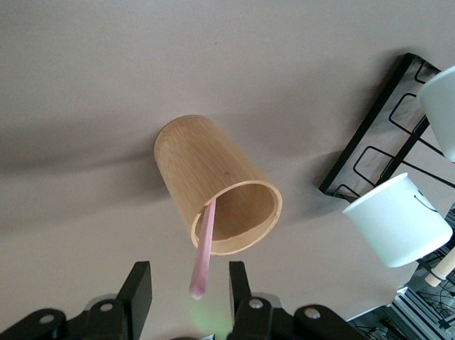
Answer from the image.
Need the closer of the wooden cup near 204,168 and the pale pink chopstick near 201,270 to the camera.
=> It looks like the pale pink chopstick is nearer.
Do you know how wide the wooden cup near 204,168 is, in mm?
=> 74 mm wide.
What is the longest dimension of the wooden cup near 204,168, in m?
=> 0.144 m.
